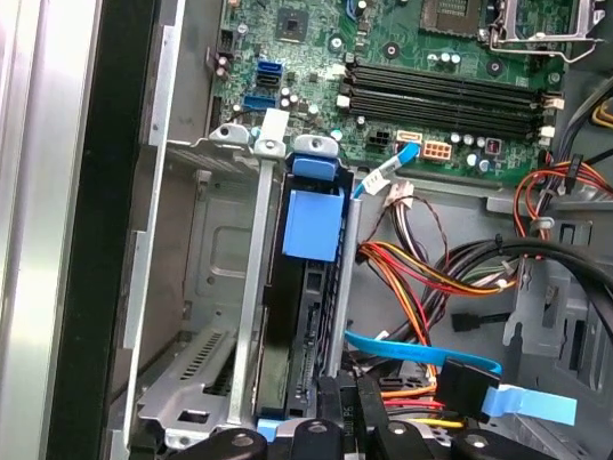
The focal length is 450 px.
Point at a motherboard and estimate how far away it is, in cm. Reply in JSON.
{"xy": [361, 39], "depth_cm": 32.0}
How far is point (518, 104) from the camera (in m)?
0.318
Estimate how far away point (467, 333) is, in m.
0.344
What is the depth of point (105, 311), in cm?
16.3
